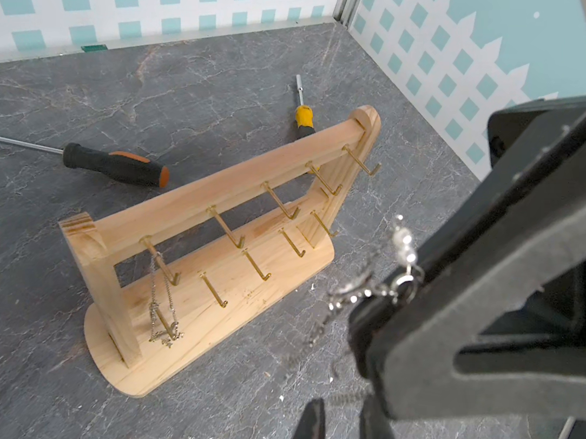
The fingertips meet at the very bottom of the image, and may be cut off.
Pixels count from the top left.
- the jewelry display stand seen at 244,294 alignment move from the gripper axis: left 9.8 centimetres; down 14.2 centimetres
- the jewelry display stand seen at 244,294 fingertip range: 29.3 centimetres
